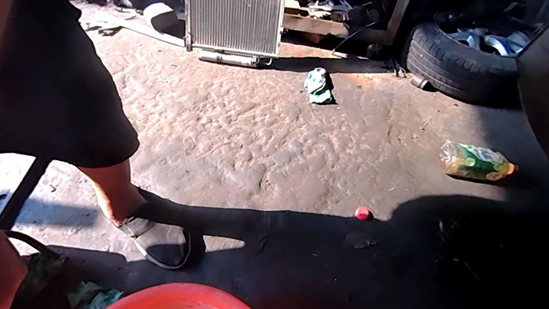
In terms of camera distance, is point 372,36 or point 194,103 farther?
point 372,36

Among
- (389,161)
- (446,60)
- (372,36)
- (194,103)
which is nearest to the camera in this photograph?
(389,161)

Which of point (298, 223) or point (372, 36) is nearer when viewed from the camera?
point (298, 223)

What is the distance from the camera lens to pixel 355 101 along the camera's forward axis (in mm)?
1083

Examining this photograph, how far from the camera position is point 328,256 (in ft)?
2.24

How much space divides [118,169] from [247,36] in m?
0.74

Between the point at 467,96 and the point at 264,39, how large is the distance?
808 millimetres

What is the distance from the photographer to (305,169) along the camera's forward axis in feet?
2.74

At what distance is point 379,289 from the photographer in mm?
645

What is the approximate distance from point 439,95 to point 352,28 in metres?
0.45

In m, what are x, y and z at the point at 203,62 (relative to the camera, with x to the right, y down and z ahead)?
(-0.284, -0.371, 1.166)

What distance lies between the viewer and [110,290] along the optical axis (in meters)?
0.59

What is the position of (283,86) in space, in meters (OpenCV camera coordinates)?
(0.032, -0.261, 1.106)

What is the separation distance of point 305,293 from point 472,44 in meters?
1.12

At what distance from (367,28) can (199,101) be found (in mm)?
766

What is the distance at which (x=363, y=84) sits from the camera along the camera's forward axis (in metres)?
1.17

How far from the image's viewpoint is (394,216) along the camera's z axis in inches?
30.24

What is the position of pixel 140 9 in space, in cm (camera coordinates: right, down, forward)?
(-62.1, -67.0, 133.7)

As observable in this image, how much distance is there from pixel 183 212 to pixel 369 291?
0.47 metres

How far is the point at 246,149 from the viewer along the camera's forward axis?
879mm

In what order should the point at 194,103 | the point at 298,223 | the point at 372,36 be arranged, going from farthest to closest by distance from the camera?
the point at 372,36 > the point at 194,103 > the point at 298,223

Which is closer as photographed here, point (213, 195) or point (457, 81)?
point (213, 195)

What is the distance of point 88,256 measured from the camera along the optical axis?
0.65 meters
